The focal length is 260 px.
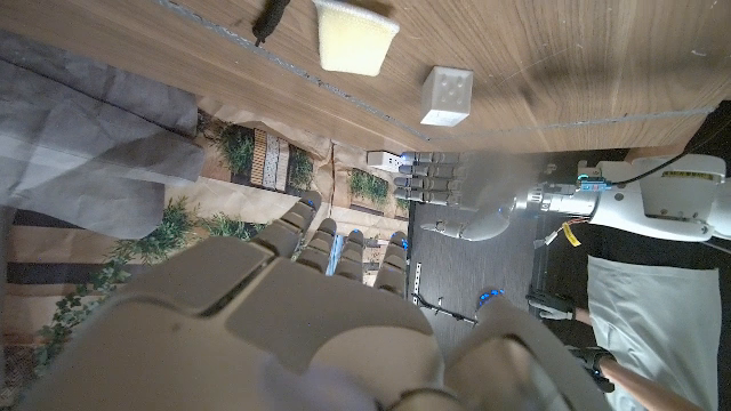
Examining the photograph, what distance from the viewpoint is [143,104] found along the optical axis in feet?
1.510

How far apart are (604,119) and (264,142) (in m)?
0.682

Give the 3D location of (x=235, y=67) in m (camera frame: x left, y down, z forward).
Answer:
(0.204, -0.207, 0.389)

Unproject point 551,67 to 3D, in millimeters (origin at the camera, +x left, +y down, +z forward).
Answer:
(-222, -167, 314)

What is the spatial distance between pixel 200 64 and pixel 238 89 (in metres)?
0.082

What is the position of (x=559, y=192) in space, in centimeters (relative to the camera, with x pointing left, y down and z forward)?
(-23.9, -2.6, 32.2)

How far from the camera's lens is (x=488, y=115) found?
0.477 metres

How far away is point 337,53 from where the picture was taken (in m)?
0.283

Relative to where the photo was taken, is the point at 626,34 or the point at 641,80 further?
the point at 641,80

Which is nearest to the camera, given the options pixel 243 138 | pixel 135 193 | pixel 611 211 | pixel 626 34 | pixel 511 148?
pixel 626 34

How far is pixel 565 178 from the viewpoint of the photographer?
1.026 ft

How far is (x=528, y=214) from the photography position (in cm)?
37.3

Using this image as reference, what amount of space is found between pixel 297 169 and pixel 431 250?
1865mm

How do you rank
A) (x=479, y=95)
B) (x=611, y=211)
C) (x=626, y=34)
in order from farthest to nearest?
(x=479, y=95)
(x=611, y=211)
(x=626, y=34)

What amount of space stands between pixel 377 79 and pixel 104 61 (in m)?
0.433

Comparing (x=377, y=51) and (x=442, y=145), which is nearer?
(x=377, y=51)

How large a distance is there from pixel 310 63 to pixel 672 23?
0.378 metres

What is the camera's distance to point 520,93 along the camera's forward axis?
382mm

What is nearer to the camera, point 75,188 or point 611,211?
point 611,211

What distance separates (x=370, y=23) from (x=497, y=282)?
212.1 cm

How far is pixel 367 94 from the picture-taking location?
437 mm

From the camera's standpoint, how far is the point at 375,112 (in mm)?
523

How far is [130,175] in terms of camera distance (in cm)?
45.0
